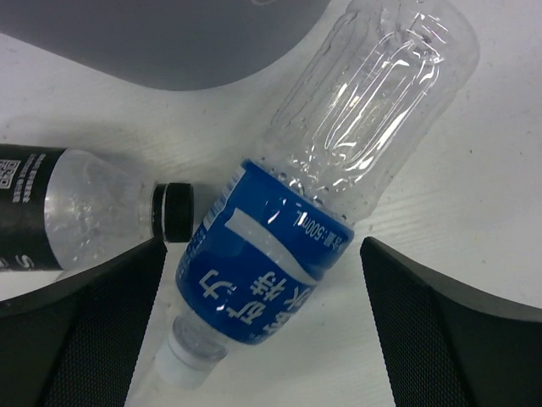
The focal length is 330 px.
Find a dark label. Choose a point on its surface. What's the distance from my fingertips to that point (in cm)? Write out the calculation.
Where the fingertips would meet: at (258, 260), depth ≈ 14.8 cm
Dark label: at (27, 167), depth ≈ 14.1 cm
Forward = object depth - fingertip depth = 14.1 - 14.8 = -0.7 cm
Right of the fingertips ≈ -10.0 cm
Down from the fingertips ≈ -4.1 cm
Straight-line distance = sqrt(forward^2 + right^2 + down^2) = sqrt((-0.7)^2 + (-10.0)^2 + (-4.1)^2) = 10.8 cm
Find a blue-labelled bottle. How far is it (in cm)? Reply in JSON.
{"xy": [394, 61], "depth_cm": 18.3}
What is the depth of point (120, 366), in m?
0.111
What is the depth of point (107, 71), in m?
0.182
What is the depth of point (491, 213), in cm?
19.1
